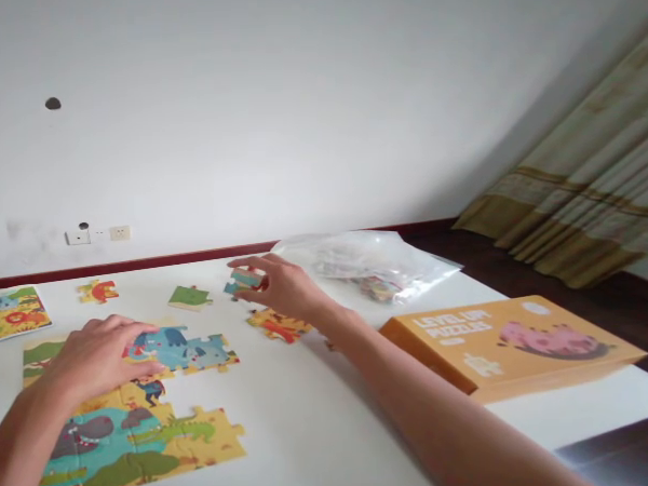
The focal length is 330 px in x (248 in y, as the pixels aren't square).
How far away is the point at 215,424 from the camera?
315 millimetres

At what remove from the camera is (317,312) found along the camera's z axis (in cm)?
42.8

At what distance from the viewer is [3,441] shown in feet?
0.55

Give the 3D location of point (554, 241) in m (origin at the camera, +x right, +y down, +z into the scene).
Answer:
(0.978, 0.019, 2.248)

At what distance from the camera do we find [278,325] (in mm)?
477

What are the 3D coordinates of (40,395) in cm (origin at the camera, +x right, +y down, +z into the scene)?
(-22.4, 17.3, 20.3)

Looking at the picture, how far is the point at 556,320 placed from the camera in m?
0.57

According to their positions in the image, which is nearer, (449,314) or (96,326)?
(96,326)

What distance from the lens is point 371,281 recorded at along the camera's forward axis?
2.071 feet

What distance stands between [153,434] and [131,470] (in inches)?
1.70

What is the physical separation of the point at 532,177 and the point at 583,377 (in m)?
2.07

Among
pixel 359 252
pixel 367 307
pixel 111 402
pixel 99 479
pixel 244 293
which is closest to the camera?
pixel 99 479

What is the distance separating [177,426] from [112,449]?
2.76 inches

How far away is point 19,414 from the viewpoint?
0.610 ft

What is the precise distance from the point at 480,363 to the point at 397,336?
77mm

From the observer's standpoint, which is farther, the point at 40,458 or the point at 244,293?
the point at 244,293

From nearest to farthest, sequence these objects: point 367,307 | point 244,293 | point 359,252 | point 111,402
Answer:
point 111,402
point 244,293
point 367,307
point 359,252

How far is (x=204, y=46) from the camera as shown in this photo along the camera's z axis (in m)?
1.23

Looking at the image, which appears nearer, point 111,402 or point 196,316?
point 111,402

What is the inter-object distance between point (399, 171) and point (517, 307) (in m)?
1.59

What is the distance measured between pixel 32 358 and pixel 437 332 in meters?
0.49

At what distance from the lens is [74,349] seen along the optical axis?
0.850 ft

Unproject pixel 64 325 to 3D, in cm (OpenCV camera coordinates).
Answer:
(-32.8, 14.6, 35.3)
